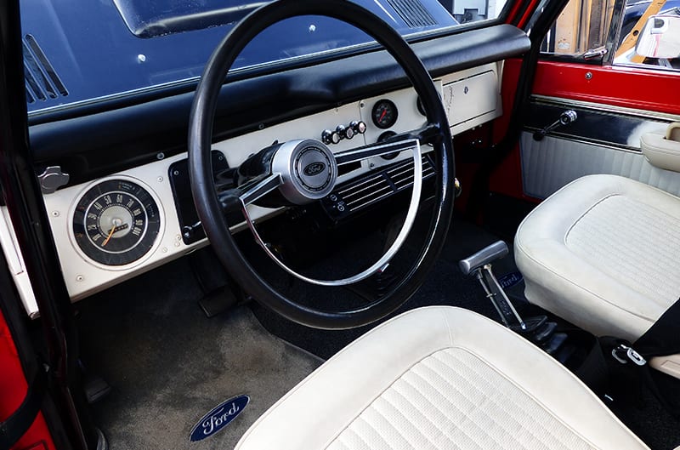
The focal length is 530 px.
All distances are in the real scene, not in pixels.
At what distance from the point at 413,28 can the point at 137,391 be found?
4.51 feet

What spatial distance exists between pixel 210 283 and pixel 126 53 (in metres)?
0.78

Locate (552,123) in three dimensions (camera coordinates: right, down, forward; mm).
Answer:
(724, -346, 1812)

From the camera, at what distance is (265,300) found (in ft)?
2.63

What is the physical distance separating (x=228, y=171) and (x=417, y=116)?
647mm

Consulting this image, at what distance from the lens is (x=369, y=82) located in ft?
4.31

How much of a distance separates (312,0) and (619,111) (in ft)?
3.87

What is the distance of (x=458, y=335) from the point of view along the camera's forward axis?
1013 mm

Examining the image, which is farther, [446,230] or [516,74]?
[516,74]

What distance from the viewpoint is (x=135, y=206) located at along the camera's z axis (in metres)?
1.02

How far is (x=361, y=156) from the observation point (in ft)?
3.38

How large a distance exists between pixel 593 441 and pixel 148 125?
0.95 metres

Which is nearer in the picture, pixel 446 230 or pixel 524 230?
pixel 446 230

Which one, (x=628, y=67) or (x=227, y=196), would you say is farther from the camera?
(x=628, y=67)

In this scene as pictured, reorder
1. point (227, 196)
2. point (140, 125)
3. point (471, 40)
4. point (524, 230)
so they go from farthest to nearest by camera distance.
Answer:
point (471, 40) → point (524, 230) → point (140, 125) → point (227, 196)

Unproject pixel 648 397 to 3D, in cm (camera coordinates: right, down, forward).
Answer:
(82, 46, 141)

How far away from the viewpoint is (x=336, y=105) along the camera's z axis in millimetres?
1283

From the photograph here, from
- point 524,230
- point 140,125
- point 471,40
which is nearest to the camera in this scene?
point 140,125

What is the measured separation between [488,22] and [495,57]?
27 centimetres

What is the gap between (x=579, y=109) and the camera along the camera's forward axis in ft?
5.64

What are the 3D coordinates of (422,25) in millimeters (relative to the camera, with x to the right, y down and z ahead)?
(268, -646, 1715)

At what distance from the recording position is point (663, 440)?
1335 millimetres

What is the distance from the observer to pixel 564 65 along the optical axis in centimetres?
173
